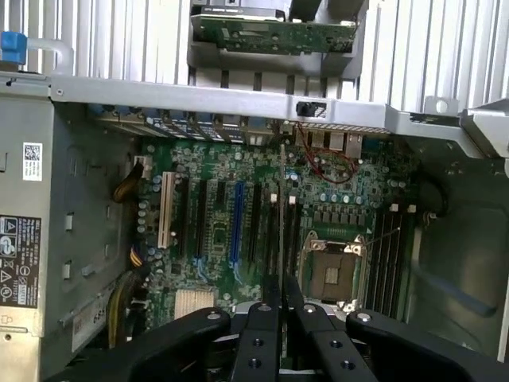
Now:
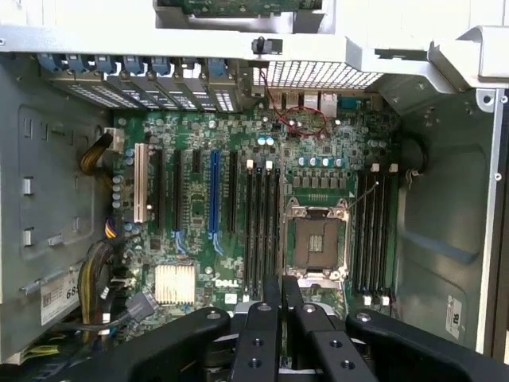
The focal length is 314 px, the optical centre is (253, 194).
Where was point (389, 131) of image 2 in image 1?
[408, 172]
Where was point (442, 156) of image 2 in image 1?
[462, 206]
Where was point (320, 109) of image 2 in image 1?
[346, 150]
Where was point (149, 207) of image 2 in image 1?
[174, 234]
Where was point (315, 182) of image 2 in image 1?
[334, 217]
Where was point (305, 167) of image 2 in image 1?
[325, 202]
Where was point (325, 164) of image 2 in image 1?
[346, 201]
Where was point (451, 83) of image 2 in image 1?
[479, 147]
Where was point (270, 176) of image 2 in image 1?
[292, 209]
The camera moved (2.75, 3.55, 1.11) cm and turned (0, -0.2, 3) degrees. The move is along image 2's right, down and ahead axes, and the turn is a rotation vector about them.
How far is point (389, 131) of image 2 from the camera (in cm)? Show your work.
Same point in image 1: (408, 172)
Lens distortion: small
Without the rotation = (408, 172) rotated by (0, 0.2, -3) degrees = (408, 164)
Shift in y = 164 - 131 = 33 px
Pixels from centre = 164 - 194 = -30 px
Depth = (focal length * move down - pixels from centre * move ahead) / shift = (314 * 3.55 - (-30) * 1.11) / 33 = (1114.7 - (-33.3)) / 33 = 1148 / 33 = 34.8 cm
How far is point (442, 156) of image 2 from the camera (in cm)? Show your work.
Same point in image 1: (462, 206)
Lens distortion: small
Without the rotation = (462, 206) rotated by (0, 0.2, -3) degrees = (464, 195)
Shift in y = 195 - 156 = 39 px
Pixels from centre = 195 - 194 = 1 px
Depth = (focal length * move down - pixels from centre * move ahead) / shift = (314 * 3.55 - 1 * 1.11) / 39 = (1114.7 - 1.11) / 39 = 1113.59 / 39 = 28.6 cm
